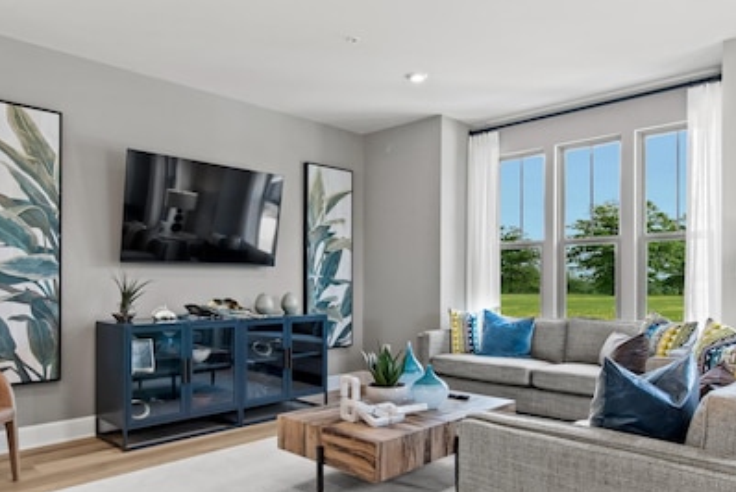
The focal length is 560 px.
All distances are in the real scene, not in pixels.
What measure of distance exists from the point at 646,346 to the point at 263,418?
9.54 ft

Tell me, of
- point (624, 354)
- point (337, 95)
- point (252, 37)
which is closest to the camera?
point (624, 354)

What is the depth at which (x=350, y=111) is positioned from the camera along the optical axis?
5.25 metres

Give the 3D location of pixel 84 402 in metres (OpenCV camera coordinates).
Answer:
(-1.98, 1.09, 3.71)

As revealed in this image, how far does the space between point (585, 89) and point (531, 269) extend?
160cm

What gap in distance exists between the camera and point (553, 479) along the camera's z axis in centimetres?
154

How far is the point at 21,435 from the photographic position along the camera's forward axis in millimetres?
3372

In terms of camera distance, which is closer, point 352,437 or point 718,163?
point 352,437

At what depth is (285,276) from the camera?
5.10 m

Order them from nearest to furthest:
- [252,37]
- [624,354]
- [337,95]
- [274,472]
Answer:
[624,354] → [274,472] → [252,37] → [337,95]

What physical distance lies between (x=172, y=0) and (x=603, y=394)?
9.63ft

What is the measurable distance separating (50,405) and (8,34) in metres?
2.40

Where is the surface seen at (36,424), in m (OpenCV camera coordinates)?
(-2.19, 1.18, 3.47)

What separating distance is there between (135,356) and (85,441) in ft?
2.34

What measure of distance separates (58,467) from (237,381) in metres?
1.34

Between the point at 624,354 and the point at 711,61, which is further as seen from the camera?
the point at 711,61

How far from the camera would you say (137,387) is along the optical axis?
3.58m

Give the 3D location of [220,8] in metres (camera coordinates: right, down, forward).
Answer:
(-0.85, -1.34, 3.25)

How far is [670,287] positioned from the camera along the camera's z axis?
179 inches

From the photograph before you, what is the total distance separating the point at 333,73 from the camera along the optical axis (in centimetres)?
428

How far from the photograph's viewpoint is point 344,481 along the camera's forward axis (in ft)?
9.68

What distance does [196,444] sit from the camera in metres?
3.59

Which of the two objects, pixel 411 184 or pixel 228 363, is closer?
pixel 228 363
